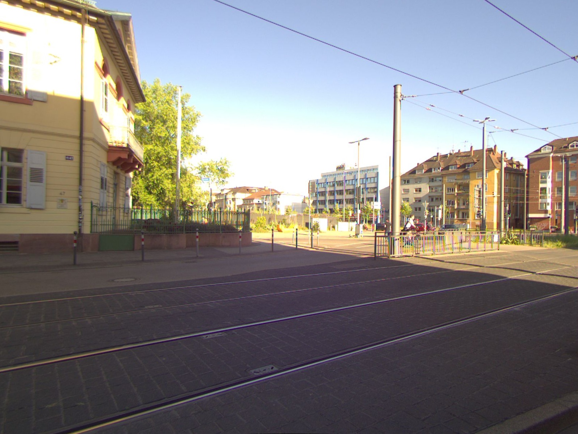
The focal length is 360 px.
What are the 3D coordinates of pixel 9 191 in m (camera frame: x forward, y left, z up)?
(15.93, 12.42, 1.10)

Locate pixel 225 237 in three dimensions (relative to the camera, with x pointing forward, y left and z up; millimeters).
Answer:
(17635, 3131, -982)

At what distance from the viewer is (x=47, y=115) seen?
13276 mm

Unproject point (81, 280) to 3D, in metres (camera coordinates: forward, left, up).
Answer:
(8.04, 4.67, -1.37)

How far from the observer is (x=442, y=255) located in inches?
542

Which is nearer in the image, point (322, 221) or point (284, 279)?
point (284, 279)

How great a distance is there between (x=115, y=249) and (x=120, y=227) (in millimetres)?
3773

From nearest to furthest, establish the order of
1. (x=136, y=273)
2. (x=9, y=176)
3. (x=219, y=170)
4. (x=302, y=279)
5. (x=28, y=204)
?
(x=302, y=279) < (x=136, y=273) < (x=28, y=204) < (x=9, y=176) < (x=219, y=170)

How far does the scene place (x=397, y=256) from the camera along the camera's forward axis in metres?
12.7

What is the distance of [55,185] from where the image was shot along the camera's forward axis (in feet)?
44.1

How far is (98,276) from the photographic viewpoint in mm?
8541

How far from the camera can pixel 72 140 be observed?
45.0 ft

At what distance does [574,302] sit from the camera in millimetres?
6130

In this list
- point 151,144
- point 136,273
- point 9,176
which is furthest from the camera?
point 151,144

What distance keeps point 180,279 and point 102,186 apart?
10364 mm

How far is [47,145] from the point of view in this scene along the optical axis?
13.3 meters

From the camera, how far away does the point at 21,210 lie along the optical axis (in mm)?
12909

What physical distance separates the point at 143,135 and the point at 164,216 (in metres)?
39.7

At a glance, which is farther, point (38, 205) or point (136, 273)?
point (38, 205)

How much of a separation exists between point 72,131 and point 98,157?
1.80 metres

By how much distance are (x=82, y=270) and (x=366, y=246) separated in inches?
512

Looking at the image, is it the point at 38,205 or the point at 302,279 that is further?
the point at 38,205

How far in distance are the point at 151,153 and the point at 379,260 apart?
1858 inches
